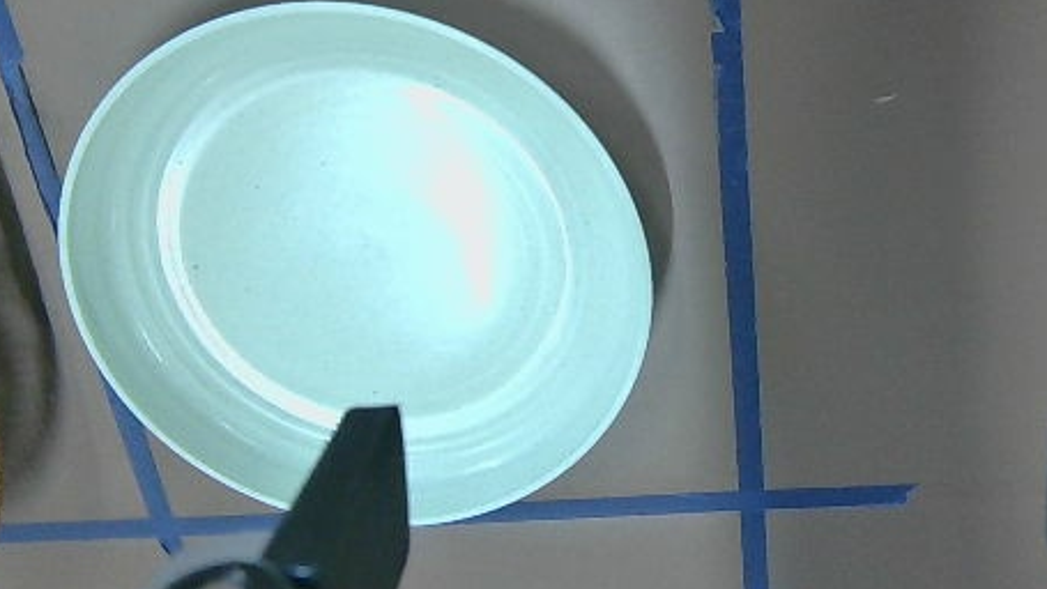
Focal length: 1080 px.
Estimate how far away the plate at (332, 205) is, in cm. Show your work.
Real size ~ 19.4 cm
Edges: (61, 224), (649, 293)
Size in the image = sqrt((649 - 61)**2 + (293 - 224)**2) = 592 px
Distance from the camera = focal length * real size / size in the image = 1080 * 19.4 / 592 = 35.4 cm
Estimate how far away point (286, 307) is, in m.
0.382
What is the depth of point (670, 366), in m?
0.394
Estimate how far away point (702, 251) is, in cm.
37.4
